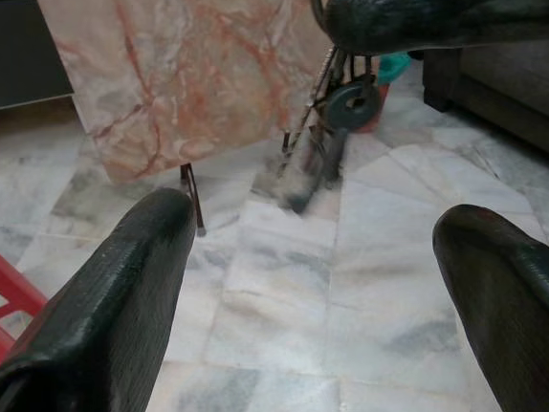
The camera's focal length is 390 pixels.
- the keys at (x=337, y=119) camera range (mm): 111
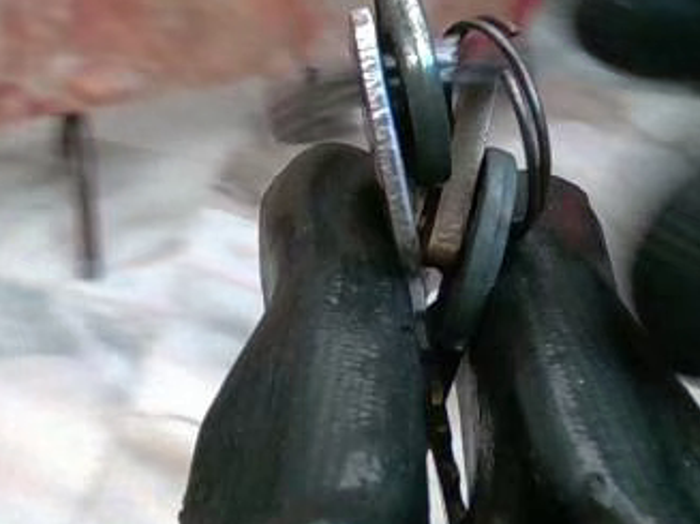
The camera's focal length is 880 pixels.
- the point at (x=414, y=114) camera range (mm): 78
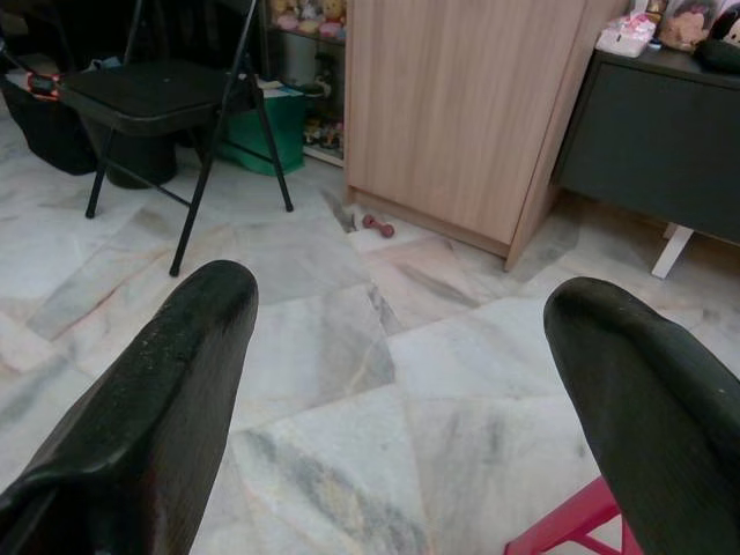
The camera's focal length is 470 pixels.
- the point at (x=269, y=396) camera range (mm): 943
